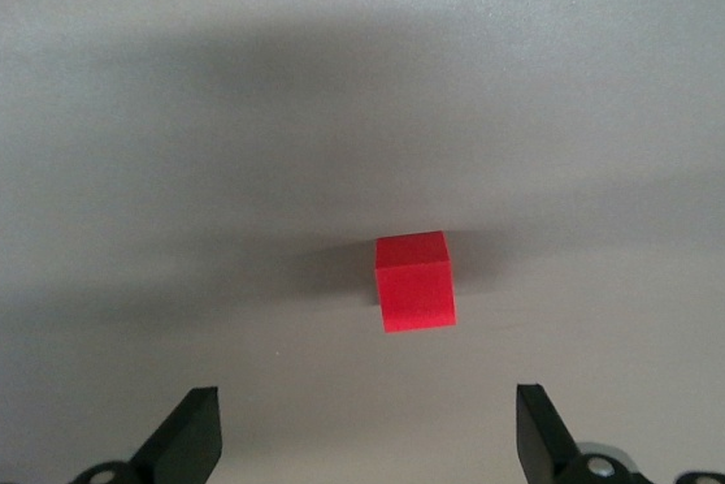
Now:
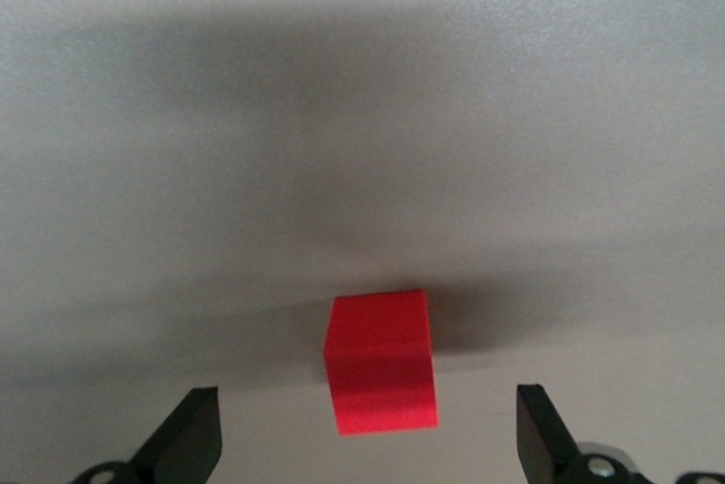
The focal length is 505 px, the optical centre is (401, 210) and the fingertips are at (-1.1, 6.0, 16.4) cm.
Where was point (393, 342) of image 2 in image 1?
[423, 263]
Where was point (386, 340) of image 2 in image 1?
[419, 261]
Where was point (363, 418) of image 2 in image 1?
[404, 319]
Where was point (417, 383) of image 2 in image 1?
[442, 292]
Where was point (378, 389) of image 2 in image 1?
[414, 297]
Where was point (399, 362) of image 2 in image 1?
[429, 277]
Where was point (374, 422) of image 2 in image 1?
[412, 322]
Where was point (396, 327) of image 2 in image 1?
[425, 254]
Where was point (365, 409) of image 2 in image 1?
[405, 312]
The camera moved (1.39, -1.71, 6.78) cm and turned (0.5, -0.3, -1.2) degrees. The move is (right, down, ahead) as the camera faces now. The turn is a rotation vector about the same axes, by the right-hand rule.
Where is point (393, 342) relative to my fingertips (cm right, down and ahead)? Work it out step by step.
Same point in image 1: (423, 263)
Lens distortion: small
Without the rotation = (423, 263) rotated by (-0.5, 0.3, 1.2) degrees = (425, 268)
Parallax in y = 268 - 342 = -74 px
Pixels from centre = 268 - 210 = 58 px
Depth = (focal length × move down - pixels from centre × move ahead) / parallax = (505 × (-1.71) - 58 × 6.78) / (-74) = (-863.55 - 393.24) / (-74) = -1256.79 / (-74) = 17.0 cm
Right of the camera = (x - centre x) × depth / focal length = (393 - 401) × 17.0 / 505 = -0.3 cm
Down from the camera = (y - centre y) × depth / focal length = (342 - 210) × 17.0 / 505 = 4.4 cm
Offset = (right, down, depth) - fingertips = (-0.3, 4.4, 17.0) - (-1.1, 6.0, 16.4) = (0.8, -1.6, 0.6) cm
Between the fingers? maybe
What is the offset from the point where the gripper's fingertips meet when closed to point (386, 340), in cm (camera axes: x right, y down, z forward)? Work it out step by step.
Same point in image 1: (419, 261)
Lens distortion: small
Without the rotation = (419, 261) rotated by (-0.5, 0.3, 1.2) degrees = (421, 266)
Parallax in y = 266 - 340 = -74 px
Pixels from centre = 266 - 210 = 56 px
Depth = (focal length × move down - pixels from centre × move ahead) / parallax = (505 × (-1.71) - 56 × 6.78) / (-74) = (-863.55 - 379.68) / (-74) = -1243.23 / (-74) = 16.8 cm
Right of the camera = (x - centre x) × depth / focal length = (386 - 401) × 16.8 / 505 = -0.5 cm
Down from the camera = (y - centre y) × depth / focal length = (340 - 210) × 16.8 / 505 = 4.3 cm
Offset = (right, down, depth) - fingertips = (-0.5, 4.3, 16.8) - (-1.1, 6.0, 16.4) = (0.6, -1.7, 0.4) cm
Between the fingers? maybe
